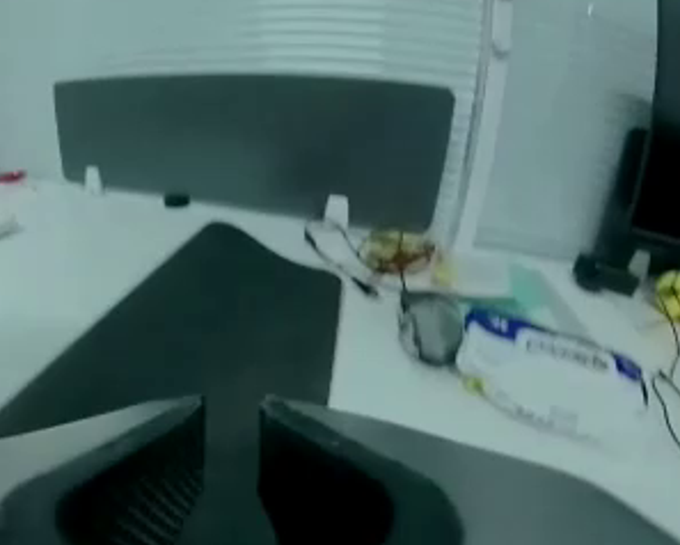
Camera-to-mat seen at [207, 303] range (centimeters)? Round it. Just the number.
36

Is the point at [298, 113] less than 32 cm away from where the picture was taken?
Nope

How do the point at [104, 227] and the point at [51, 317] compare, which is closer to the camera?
point at [51, 317]

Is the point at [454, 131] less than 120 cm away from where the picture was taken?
Yep

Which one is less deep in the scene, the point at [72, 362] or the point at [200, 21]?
point at [72, 362]

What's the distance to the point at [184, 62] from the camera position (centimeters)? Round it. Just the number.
52

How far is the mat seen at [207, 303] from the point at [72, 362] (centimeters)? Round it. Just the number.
15

